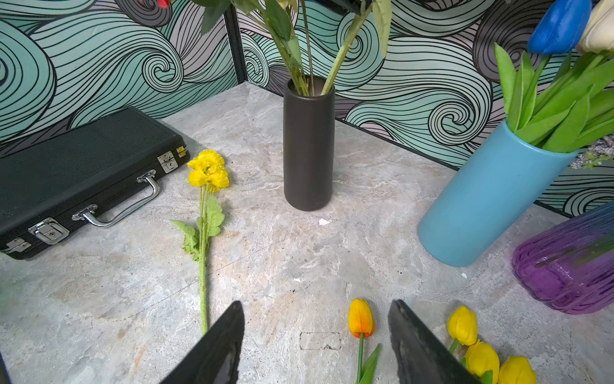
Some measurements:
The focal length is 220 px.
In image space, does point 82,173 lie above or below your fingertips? above
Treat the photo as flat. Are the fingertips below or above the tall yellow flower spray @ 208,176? below
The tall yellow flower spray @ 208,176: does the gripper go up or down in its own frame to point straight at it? down
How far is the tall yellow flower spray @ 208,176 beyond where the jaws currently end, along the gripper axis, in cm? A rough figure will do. 33 cm
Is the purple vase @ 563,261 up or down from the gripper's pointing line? down
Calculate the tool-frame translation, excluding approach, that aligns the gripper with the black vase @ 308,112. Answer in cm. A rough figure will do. 1 cm left, 4 cm up
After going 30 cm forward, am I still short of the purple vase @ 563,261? no
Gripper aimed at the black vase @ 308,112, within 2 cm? no
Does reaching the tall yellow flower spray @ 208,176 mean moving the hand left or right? left
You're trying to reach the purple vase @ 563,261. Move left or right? right
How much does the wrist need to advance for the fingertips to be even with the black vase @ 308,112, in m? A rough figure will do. 0.25 m
